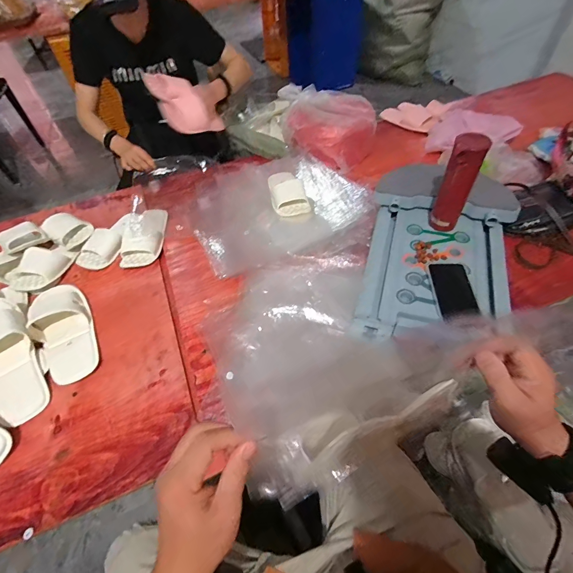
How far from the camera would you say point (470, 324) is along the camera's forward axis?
0.625 meters

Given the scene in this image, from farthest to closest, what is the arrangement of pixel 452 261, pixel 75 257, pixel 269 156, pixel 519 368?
1. pixel 269 156
2. pixel 75 257
3. pixel 452 261
4. pixel 519 368

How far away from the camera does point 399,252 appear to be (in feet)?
2.558

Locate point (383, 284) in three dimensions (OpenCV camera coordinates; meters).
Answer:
(0.216, -0.005, 0.723)

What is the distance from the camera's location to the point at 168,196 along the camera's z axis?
106.3cm

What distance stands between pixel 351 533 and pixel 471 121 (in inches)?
52.48

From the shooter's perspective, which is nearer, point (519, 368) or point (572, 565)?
point (519, 368)

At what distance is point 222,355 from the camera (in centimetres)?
66.7

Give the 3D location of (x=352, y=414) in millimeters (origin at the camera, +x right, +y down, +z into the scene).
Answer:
(91, 177, 451)

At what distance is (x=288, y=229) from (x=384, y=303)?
355 millimetres

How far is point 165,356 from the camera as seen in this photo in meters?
0.704

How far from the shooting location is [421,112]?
130.4cm

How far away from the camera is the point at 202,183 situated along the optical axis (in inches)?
42.47

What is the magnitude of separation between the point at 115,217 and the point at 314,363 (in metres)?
0.855

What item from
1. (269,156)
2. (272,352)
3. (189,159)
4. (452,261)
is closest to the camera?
(272,352)

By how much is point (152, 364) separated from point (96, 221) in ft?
2.073

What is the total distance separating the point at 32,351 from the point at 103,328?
0.450ft

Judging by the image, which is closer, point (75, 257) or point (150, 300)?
point (150, 300)

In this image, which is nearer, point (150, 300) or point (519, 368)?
point (519, 368)

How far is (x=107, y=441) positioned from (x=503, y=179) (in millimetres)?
1271

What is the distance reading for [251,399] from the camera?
0.613 metres

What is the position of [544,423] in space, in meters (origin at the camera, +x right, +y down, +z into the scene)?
(0.255, 0.135, 0.321)

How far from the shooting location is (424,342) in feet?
2.108
